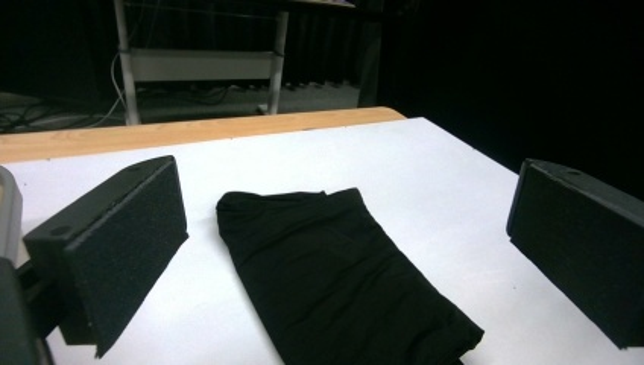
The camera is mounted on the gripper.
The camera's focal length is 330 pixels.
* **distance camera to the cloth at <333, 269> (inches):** 10.7
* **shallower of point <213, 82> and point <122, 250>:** point <122, 250>
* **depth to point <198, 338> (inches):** 9.0
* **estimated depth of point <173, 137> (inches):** 17.9
